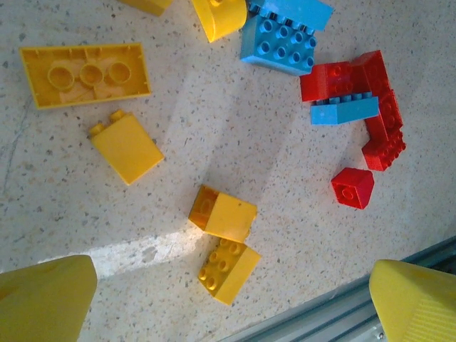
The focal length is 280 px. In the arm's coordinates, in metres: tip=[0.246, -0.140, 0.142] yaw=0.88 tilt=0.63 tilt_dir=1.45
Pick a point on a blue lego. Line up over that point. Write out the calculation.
Blue lego: pixel (279, 44)
Where the gripper would land: (139, 194)
Offset right in the picture ≈ 0.111 m
Offset up in the picture ≈ 0.115 m
Picture right, in the arm's axes = (cos(yaw), sin(yaw)) = (cos(0.88), sin(0.88)) = (0.637, 0.771)
Picture up, in the arm's axes = (-sin(yaw), cos(yaw)) = (-0.771, 0.637)
Move = offset right × picture right + offset up × picture up = 0.111 × (0.637, 0.771) + 0.115 × (-0.771, 0.637) = (-0.018, 0.159) m
Goal = tip + move = (0.246, -0.140) + (-0.018, 0.159) = (0.228, 0.019) m
Distance to move = √((-0.018)² + 0.159²) = 0.160 m
Already lined up (within 0.02 m)? 0.160 ≥ 0.02, so no
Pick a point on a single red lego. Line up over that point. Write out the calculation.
Single red lego: pixel (353, 187)
Where the gripper would land: (139, 194)
Offset right in the picture ≈ 0.207 m
Offset up in the picture ≈ -0.012 m (measured in the arm's xy plane; from this camera angle, the point appears above the landing spot)
Picture right, in the arm's axes = (cos(yaw), sin(yaw)) = (cos(0.88), sin(0.88)) = (0.637, 0.771)
Picture up, in the arm's axes = (-sin(yaw), cos(yaw)) = (-0.771, 0.637)
Move = offset right × picture right + offset up × picture up = 0.207 × (0.637, 0.771) + (-0.012) × (-0.771, 0.637) = (0.141, 0.152) m
Goal = tip + move = (0.246, -0.140) + (0.141, 0.152) = (0.387, 0.012) m
Distance to move = √(0.141² + 0.152²) = 0.207 m
Already lined up (within 0.02 m)? 0.207 ≥ 0.02, so no
